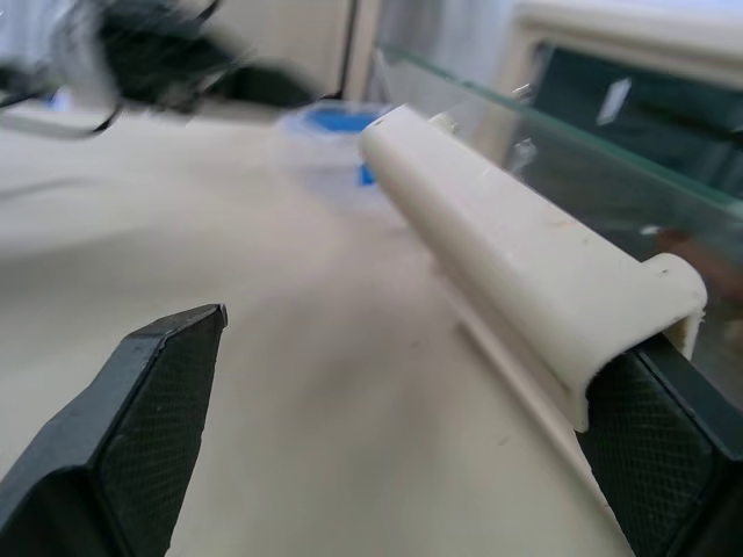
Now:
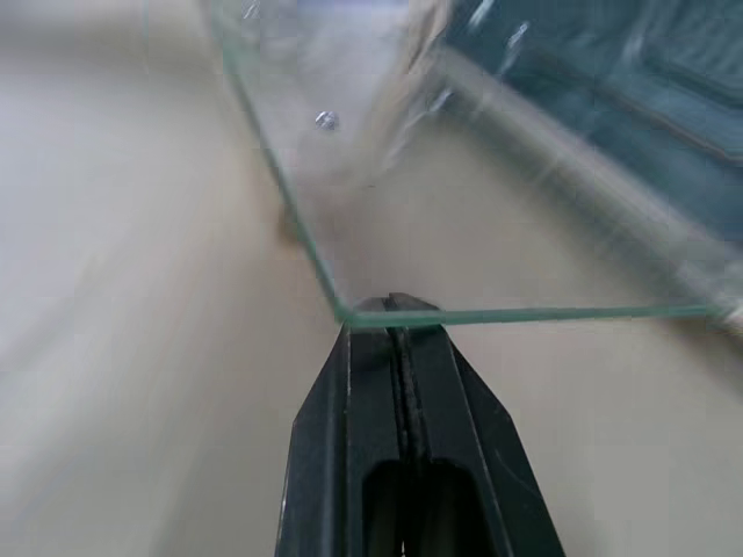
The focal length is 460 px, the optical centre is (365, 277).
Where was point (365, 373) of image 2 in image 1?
on the gripper
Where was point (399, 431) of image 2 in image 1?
on the gripper
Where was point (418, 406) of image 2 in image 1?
on the gripper
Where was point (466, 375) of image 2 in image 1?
on the gripper
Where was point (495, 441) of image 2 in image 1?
on the gripper
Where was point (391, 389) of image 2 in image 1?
on the gripper
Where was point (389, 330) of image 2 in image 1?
moved
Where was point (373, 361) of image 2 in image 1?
on the gripper
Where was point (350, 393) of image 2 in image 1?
on the gripper
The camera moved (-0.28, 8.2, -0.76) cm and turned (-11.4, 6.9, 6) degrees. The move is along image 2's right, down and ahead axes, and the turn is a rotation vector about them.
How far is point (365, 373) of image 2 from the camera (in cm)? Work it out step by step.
Match in image 1: it moves with the camera, so can't triangulate
Estimated depth ≈ 6.9 cm
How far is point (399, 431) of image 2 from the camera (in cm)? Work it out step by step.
Match in image 1: it moves with the camera, so can't triangulate
Estimated depth ≈ 6.2 cm
